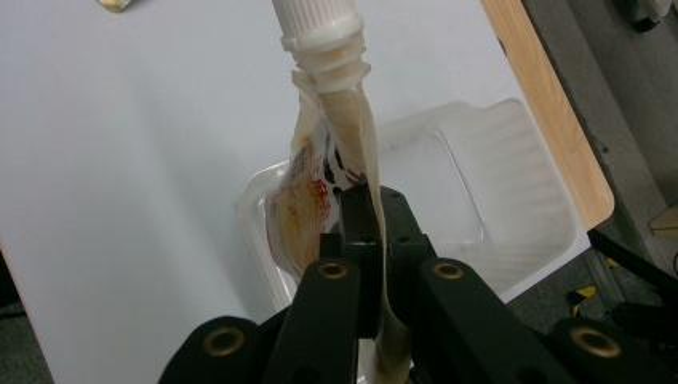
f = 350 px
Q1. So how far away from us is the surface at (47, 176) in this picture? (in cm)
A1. around 25.1 centimeters

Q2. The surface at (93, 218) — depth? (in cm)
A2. around 25.4 centimeters

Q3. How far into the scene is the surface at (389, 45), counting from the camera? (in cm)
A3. around 35.6 centimeters

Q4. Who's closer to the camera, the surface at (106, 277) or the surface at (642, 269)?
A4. the surface at (106, 277)

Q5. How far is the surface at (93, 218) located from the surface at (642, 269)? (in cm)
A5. around 139.3 centimeters

